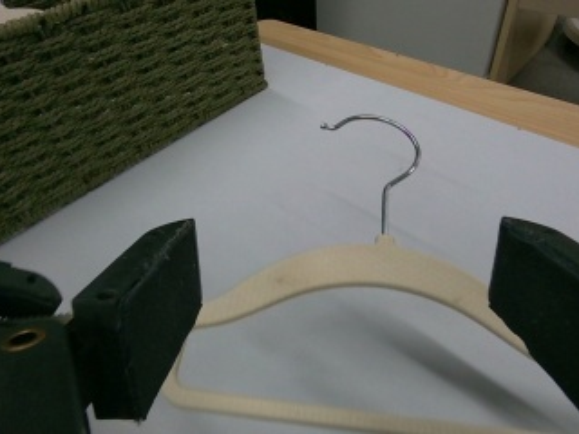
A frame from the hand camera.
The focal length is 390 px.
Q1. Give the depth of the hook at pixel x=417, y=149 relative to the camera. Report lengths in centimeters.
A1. around 28.7 centimeters

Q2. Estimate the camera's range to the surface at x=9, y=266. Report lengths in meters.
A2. around 0.136 meters

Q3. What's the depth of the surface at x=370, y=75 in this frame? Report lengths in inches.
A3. around 16.4 inches

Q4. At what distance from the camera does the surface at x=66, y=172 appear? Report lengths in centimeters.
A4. around 28.7 centimeters

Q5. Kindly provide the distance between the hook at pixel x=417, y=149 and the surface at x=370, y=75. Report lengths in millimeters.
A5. around 164 millimeters

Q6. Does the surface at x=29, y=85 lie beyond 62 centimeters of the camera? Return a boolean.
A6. false

